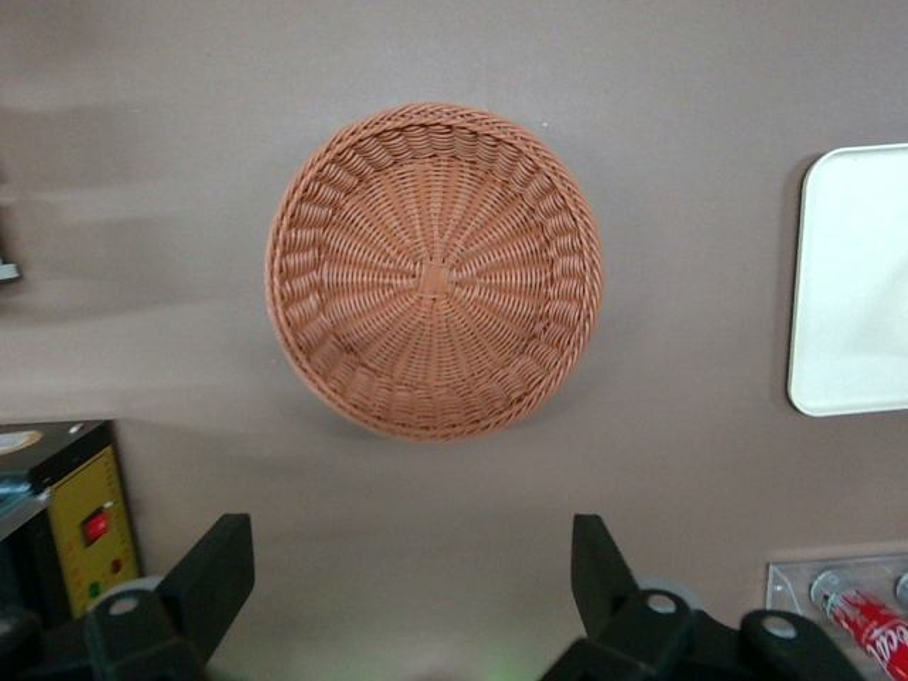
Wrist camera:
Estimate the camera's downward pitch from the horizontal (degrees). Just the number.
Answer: 77
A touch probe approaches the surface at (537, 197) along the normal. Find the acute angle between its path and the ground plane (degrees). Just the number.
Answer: 34
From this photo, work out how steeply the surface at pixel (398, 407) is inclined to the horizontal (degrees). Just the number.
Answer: 56
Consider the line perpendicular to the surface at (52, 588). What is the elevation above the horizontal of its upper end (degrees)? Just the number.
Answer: 13
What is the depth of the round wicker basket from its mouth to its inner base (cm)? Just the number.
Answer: 4
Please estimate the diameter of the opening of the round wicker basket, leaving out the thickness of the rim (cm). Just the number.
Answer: 27
